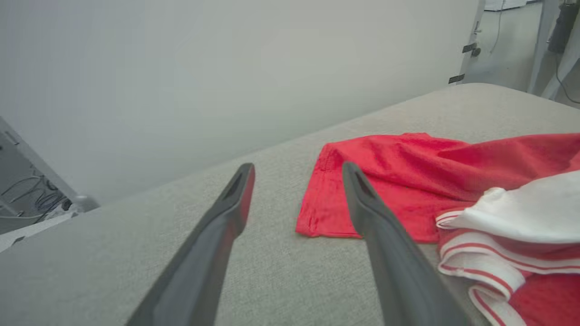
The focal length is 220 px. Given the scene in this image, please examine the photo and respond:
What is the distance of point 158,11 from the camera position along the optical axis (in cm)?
39.9

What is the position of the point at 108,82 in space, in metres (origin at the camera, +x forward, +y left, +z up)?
(0.441, 0.372, 0.153)

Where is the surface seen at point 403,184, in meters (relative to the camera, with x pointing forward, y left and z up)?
(0.268, -0.140, -0.034)

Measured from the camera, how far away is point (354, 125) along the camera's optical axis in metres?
0.436

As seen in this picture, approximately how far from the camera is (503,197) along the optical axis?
183mm

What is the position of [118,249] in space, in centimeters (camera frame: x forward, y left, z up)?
(26.4, 20.9, -11.5)

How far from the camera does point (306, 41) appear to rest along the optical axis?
0.504m

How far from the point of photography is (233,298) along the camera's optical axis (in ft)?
0.657

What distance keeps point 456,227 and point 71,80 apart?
2.178 ft

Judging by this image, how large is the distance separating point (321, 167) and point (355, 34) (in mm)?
393

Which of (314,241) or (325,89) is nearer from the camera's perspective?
(314,241)

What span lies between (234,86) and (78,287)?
1.438 feet

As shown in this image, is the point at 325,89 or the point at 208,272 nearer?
the point at 208,272

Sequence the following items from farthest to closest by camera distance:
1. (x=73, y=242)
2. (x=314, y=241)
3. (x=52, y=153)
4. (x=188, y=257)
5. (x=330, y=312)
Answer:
(x=52, y=153) → (x=73, y=242) → (x=314, y=241) → (x=330, y=312) → (x=188, y=257)

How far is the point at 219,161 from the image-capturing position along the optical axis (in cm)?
62.5

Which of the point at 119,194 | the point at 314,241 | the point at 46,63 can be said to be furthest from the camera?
the point at 119,194

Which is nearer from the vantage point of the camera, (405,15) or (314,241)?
(314,241)

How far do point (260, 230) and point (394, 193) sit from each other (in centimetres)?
16.4

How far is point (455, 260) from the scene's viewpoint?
0.614 feet

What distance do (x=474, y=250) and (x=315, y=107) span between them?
0.495 metres

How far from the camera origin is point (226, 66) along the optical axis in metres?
0.489

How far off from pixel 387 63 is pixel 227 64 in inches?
16.52

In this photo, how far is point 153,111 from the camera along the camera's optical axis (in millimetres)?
501
